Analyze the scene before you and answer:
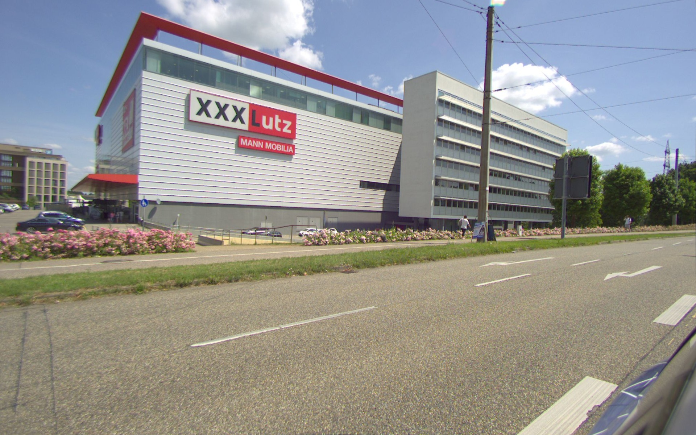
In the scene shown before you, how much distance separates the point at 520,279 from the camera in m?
8.64

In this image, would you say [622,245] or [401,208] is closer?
[622,245]

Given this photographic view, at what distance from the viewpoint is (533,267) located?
10836mm

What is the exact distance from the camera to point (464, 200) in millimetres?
68155

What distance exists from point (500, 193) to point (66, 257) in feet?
256

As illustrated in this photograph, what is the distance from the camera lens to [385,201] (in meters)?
78.7

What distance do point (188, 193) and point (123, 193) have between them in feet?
48.3

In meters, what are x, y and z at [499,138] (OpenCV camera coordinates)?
(32.98, -15.15, 76.01)

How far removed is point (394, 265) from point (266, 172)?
52581 millimetres

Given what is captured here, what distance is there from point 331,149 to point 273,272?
6194 cm

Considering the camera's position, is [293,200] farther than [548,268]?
Yes

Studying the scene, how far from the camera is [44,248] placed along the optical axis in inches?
395

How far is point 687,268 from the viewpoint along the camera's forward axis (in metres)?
11.0

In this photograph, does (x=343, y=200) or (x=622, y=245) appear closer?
(x=622, y=245)

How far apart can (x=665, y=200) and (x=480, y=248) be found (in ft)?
164

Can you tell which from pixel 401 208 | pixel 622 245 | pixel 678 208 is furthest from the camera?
pixel 401 208

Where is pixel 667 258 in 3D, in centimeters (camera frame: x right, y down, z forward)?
(1238, 166, 1376)

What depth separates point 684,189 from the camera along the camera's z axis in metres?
56.4

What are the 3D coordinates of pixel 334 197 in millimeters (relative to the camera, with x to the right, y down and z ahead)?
(-1640, -3091, 70066)

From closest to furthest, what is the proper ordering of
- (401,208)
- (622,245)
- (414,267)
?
(414,267), (622,245), (401,208)

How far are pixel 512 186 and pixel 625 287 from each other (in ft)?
249

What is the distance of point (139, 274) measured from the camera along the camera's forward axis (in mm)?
7491

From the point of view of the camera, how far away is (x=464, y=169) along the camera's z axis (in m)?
67.7
